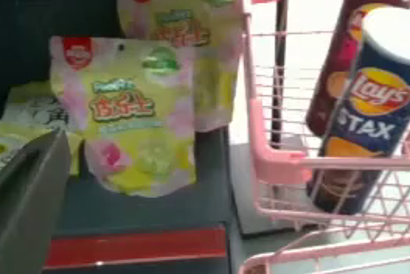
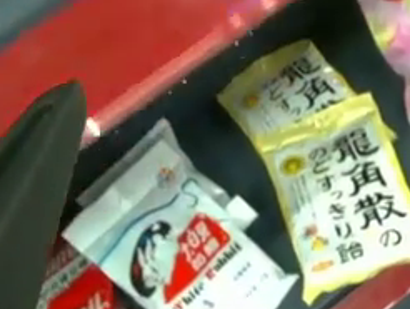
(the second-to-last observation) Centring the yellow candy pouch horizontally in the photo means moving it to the right.
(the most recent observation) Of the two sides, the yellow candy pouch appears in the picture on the right.
